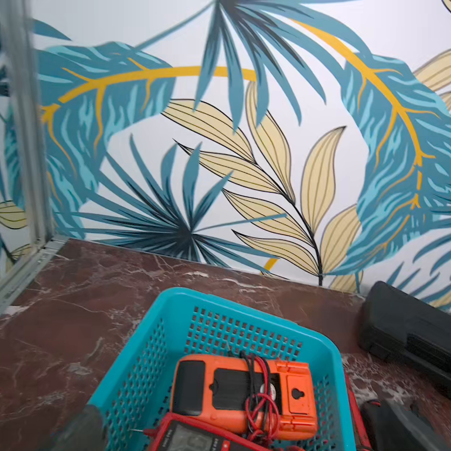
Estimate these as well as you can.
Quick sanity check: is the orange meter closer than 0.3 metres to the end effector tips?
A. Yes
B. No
A.

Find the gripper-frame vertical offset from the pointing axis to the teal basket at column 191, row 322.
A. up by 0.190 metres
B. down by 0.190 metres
B.

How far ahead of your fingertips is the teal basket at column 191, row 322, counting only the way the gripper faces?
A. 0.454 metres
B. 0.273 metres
B.

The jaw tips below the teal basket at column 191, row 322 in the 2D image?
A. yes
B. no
A.

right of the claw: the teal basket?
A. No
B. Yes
A.

